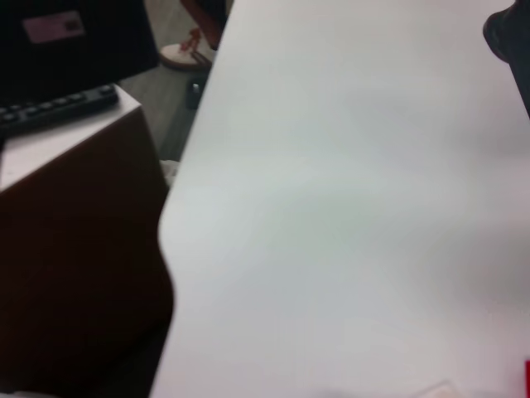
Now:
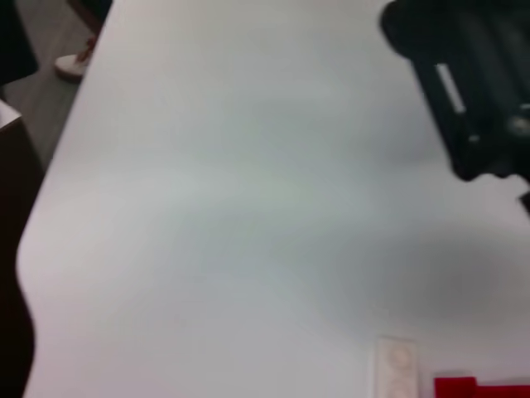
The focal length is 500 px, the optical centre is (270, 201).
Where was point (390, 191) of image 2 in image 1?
[492, 187]
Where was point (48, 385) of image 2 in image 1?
[186, 333]
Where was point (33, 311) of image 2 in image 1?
[173, 272]
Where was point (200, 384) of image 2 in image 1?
[311, 344]
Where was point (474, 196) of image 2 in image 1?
out of view
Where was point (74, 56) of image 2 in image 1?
[178, 45]
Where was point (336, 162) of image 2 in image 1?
[439, 156]
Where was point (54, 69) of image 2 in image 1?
[160, 57]
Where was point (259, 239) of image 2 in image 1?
[364, 224]
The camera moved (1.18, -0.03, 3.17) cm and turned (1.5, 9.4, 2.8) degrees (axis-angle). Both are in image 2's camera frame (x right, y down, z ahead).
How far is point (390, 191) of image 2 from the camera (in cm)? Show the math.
Same point in image 1: (492, 187)
Lens distortion: small
Corrected for the turn = (492, 187) rotated by (-1.5, -9.4, -2.8) degrees = (399, 192)
Disparity in x = 399 - 390 = 9 px, too small to triangulate
Depth ≈ 27.1 cm
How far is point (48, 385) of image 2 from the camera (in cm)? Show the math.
Same point in image 1: (186, 333)
Lens distortion: small
Corrected for the turn = (186, 333) rotated by (-1.5, -9.4, -2.8) degrees = (105, 359)
Disparity in x = 105 - 48 = 57 px
Pixels from centre = 105 - 270 = -165 px
Depth = (focal length · move right - pixels from centre · move ahead) / disparity = (500 · 1.18 - (-165) · 3.17) / 57 = (590 - (-523.05)) / 57 = 1113.05 / 57 = 19.5 cm
